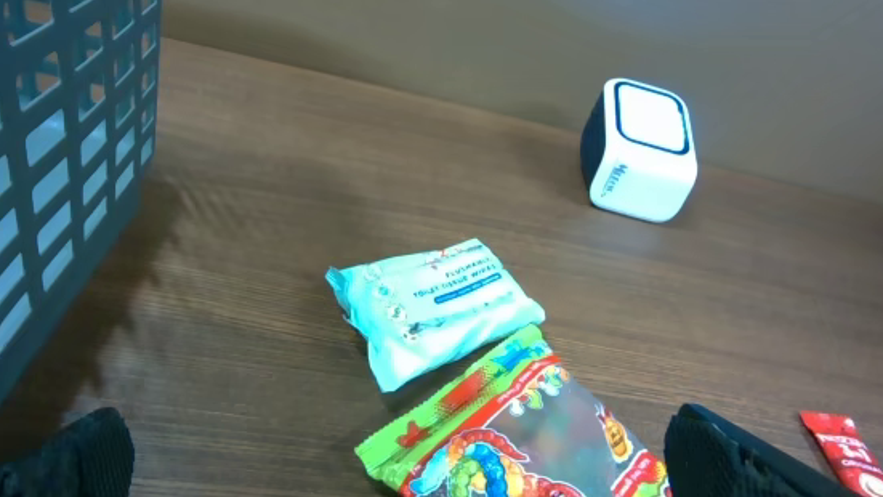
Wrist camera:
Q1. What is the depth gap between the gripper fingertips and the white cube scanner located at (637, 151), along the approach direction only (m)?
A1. Estimated 0.383 m.

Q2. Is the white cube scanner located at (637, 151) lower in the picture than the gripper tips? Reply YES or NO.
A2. NO.

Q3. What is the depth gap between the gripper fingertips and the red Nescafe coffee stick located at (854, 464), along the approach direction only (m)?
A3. Estimated 0.152 m.

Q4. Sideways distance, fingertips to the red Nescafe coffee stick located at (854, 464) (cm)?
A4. From here, 27.3 cm right.

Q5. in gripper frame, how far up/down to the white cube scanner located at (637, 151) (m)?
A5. The gripper should go 0.051 m down.

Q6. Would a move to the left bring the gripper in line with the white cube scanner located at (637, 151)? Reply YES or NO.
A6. NO

